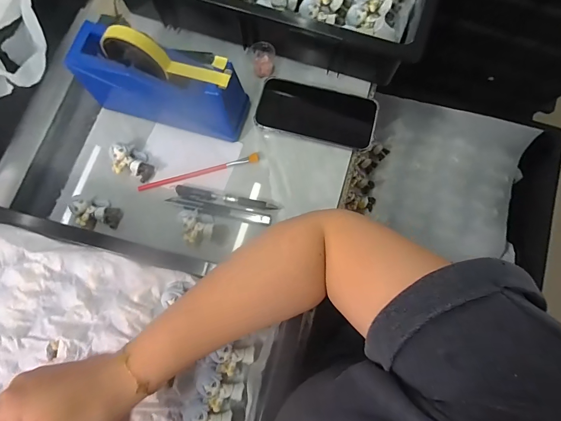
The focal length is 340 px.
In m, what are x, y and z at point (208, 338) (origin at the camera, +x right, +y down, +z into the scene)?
(-0.056, 0.101, 0.266)

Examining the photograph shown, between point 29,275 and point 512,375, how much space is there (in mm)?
478

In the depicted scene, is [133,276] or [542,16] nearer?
[133,276]

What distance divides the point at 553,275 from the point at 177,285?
1.533 metres

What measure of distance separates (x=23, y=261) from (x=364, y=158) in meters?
0.546

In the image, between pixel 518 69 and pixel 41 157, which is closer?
pixel 41 157

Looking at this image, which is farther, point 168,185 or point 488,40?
point 488,40

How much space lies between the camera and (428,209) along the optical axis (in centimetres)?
62.7

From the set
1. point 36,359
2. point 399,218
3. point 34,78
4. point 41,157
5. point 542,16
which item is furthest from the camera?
point 542,16

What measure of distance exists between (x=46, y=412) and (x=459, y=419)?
9.82 inches

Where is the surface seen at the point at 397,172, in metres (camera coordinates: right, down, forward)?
(0.226, -0.074, 0.653)

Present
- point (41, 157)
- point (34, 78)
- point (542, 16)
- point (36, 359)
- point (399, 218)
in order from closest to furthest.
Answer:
point (36, 359), point (34, 78), point (41, 157), point (399, 218), point (542, 16)

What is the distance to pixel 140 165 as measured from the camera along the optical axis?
449mm

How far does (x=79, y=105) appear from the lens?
49.2 centimetres

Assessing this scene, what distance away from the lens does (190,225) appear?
1.392 feet

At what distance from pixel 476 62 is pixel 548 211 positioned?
45.1cm

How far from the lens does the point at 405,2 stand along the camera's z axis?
488 mm

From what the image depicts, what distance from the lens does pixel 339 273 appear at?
0.291 meters

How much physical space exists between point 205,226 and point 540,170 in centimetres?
59.6

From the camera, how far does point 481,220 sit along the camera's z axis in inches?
24.58

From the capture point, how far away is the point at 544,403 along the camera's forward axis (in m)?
0.159

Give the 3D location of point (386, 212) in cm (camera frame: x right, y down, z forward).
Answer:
(19.8, 0.4, 63.2)

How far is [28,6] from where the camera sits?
0.419 meters
